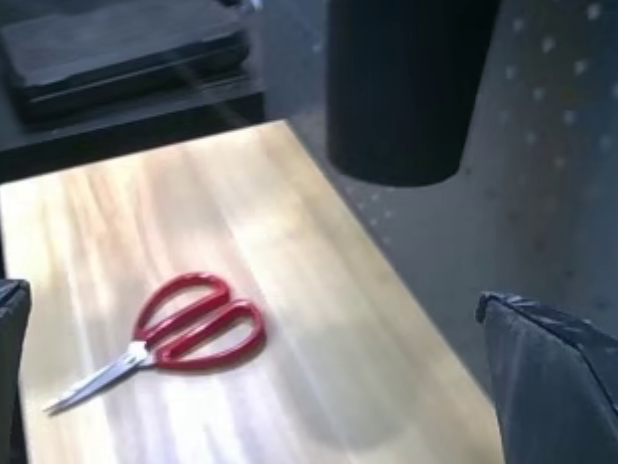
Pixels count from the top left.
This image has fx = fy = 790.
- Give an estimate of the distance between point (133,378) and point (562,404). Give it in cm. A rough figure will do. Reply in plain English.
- It comes to 46 centimeters.
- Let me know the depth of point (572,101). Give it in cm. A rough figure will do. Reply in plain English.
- It's roughly 38 centimeters from the lens.
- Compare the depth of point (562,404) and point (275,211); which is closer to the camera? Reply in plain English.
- point (562,404)
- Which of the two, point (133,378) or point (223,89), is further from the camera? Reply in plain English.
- Point (223,89) sits farther back.
